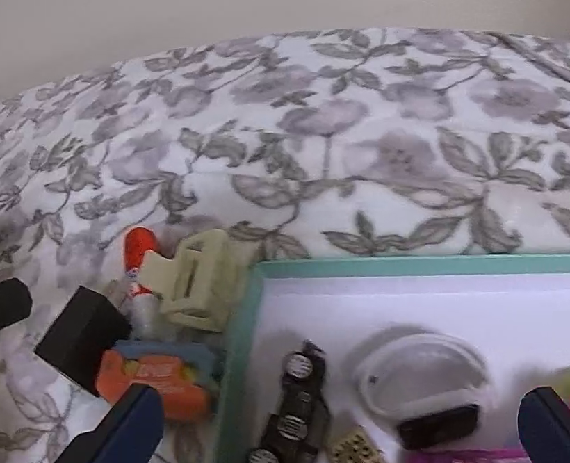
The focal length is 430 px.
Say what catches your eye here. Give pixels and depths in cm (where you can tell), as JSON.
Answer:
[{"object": "orange tube", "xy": [139, 252], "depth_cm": 25.9}, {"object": "black toy car", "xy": [292, 426], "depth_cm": 16.2}, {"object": "white band", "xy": [420, 370]}, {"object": "black box", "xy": [83, 336], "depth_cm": 21.2}, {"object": "orange pack", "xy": [160, 377], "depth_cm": 20.2}]

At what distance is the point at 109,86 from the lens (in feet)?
1.534

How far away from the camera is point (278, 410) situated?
17.0 centimetres

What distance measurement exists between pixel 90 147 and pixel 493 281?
37.4cm

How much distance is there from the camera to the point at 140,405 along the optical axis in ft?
0.311

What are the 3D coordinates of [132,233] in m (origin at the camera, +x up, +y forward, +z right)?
(-0.001, 0.270, -0.101)

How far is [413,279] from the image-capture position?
209 millimetres

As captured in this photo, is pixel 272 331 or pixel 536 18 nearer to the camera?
pixel 272 331

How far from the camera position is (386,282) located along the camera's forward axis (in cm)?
21.4

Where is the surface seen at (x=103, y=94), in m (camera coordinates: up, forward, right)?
(0.164, 0.459, -0.218)

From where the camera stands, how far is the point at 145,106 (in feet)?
1.348

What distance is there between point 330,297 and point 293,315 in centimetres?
2.2

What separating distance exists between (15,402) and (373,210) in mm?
274

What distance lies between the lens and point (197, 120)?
36.6cm

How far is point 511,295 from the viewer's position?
0.202 m

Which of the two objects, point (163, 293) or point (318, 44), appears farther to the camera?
point (318, 44)

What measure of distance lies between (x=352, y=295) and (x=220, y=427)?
9.9 cm

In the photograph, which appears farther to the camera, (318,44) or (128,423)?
(318,44)
